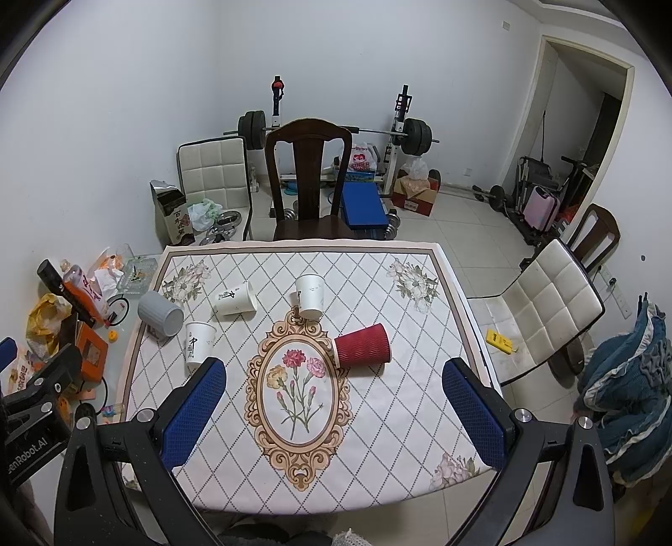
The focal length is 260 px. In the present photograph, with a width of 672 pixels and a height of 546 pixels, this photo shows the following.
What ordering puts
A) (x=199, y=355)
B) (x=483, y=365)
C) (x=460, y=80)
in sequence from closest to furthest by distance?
(x=199, y=355), (x=483, y=365), (x=460, y=80)

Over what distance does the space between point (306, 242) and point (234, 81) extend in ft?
6.143

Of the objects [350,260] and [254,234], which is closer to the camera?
[350,260]

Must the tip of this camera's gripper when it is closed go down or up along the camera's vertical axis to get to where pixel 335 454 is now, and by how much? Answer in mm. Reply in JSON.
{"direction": "down", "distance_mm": 285}

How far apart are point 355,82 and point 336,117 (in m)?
0.380

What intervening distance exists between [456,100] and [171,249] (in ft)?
8.547

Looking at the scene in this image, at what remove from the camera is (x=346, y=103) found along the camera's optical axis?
1832 millimetres

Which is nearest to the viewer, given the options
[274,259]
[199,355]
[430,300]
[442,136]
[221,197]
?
[199,355]

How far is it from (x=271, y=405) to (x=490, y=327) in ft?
3.160

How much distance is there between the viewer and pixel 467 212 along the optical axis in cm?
239.3

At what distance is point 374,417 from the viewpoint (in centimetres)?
47.2

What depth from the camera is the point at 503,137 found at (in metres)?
2.078

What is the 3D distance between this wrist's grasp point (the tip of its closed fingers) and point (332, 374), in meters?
0.426

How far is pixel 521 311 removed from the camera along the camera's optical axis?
958mm

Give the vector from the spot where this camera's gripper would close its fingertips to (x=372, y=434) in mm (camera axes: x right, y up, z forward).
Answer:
(75, -257, 320)

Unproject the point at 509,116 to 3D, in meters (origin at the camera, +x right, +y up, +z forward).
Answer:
(1.894, 1.834, 1.862)

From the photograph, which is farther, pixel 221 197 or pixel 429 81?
pixel 429 81

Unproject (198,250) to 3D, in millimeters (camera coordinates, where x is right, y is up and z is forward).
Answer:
(-423, 109, 729)

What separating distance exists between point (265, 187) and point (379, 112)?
1.306 m

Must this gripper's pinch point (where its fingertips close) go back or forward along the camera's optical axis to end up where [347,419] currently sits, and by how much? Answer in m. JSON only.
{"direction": "forward", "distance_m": 0.338}

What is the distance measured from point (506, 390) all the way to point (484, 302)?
586 millimetres

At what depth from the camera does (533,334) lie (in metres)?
0.886

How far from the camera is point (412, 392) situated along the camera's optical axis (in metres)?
0.510

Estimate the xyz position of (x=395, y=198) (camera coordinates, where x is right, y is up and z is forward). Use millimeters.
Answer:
(561, 789, 2221)

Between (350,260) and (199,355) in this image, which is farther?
(350,260)

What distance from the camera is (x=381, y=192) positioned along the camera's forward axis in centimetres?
226.1

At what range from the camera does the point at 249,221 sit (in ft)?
4.457
